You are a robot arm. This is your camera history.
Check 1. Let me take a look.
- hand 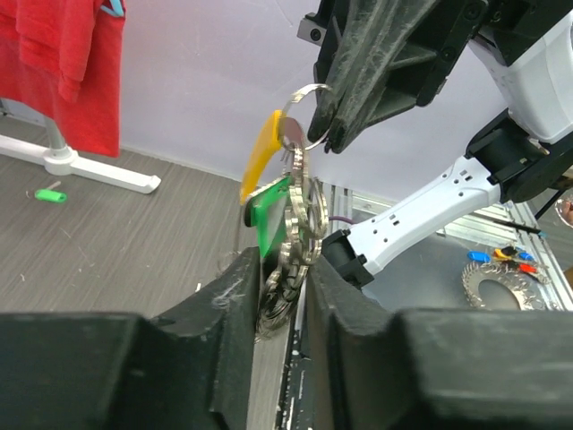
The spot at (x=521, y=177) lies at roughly 40.5 cm from the camera.
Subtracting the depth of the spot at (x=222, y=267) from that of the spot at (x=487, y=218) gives 27.4 cm.
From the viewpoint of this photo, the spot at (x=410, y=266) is 68.7 cm away.
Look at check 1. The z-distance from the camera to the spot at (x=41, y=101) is 51.6 cm.
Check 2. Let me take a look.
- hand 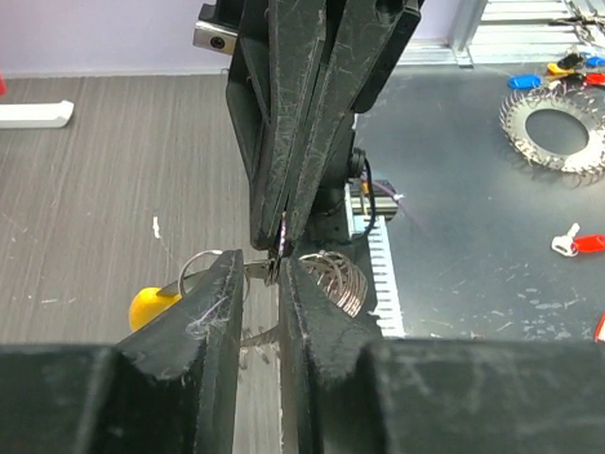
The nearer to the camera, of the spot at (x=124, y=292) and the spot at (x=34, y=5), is the spot at (x=124, y=292).
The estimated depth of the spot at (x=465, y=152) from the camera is 70.8 cm.
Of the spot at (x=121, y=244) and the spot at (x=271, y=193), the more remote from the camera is the spot at (x=121, y=244).
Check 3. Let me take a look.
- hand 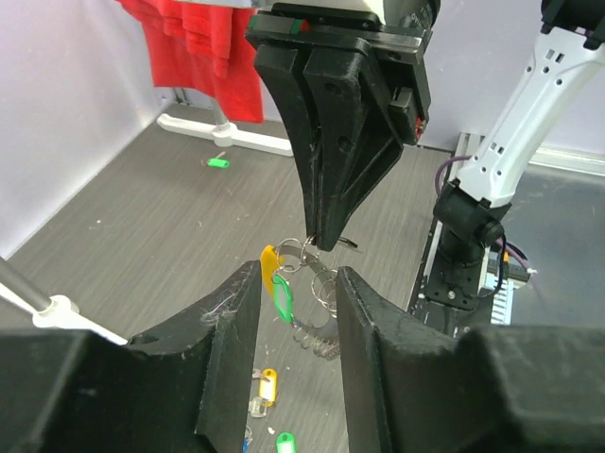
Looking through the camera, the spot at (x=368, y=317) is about 9.0 cm away.
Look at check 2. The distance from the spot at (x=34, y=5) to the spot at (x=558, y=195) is 78.2 cm.
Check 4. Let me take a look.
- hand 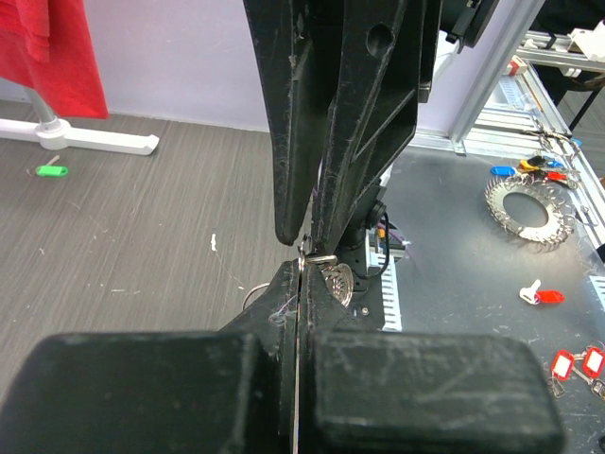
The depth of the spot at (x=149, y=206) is 60.5 cm.
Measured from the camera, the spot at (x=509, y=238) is 64.4 cm away.
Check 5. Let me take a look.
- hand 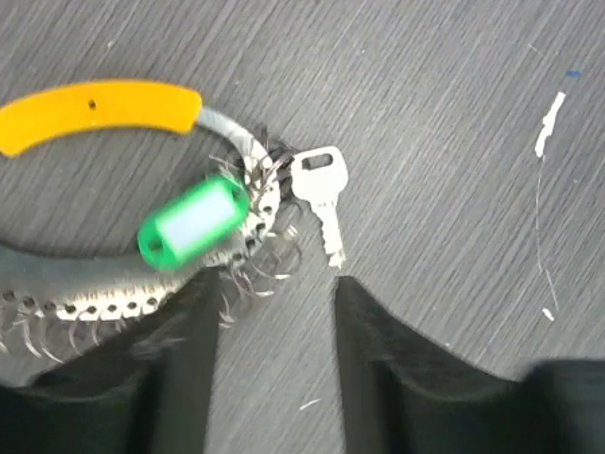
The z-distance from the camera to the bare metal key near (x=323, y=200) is 22.9 cm.
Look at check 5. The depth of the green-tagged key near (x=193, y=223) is 19.9 cm.
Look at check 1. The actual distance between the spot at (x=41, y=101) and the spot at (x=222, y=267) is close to 37.0 cm.
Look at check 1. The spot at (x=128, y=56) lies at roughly 64.9 cm from the camera.
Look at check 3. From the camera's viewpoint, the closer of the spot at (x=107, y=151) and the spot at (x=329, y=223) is the spot at (x=329, y=223).
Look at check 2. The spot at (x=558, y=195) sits 67.7 cm from the camera.
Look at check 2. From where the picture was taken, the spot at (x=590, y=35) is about 85.3 cm away.
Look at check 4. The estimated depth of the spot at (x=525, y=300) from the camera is 57.2 cm.
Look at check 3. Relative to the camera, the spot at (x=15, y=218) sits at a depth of 69.5 cm.
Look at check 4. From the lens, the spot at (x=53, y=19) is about 42.7 cm away.
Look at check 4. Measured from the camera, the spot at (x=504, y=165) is 75.6 cm away.
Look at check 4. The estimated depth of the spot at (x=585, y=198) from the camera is 72.9 cm.
